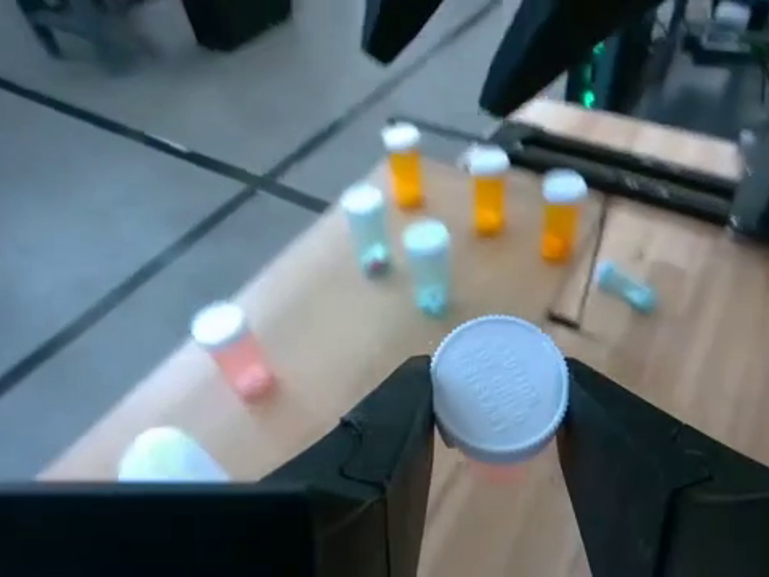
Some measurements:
Q1. Tap the white cap at column 500, row 385 on its right side, camera view. Does the white cap at column 500, row 385 end up closer or farther, relative to the pink bottle at column 236, row 351?
A1. Closer.

Q2. Sharing only one half of the picture, right or left, which half would mostly show the white cap at column 500, row 385?
A2. Right.

